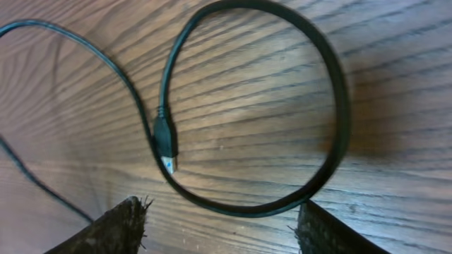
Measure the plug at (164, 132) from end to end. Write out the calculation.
Actual span ~ 4.8 cm
Edge pixels: (158, 107), (174, 171)
Apparent span = sqrt((174 - 158)**2 + (171 - 107)**2) = 66 px
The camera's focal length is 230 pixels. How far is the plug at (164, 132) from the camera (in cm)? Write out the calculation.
Distance from the camera = focal length * actual span / apparent span = 230 * 4.8 / 66 = 16.7 cm
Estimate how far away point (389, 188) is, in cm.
10.9
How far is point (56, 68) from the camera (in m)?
0.213
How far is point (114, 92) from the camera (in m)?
0.183
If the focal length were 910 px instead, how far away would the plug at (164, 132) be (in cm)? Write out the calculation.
Distance from the camera = focal length * actual span / apparent span = 910 * 4.8 / 66 = 66.2 cm
